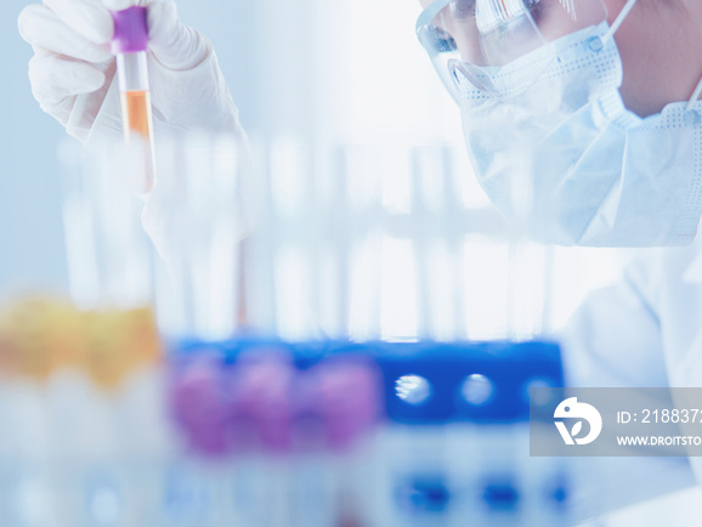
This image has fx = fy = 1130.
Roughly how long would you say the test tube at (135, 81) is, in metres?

0.080 m.

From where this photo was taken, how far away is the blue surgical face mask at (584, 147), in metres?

0.521 m.

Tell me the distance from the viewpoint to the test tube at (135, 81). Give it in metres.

0.493 m.

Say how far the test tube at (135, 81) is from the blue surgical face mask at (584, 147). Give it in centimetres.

20.6 cm.

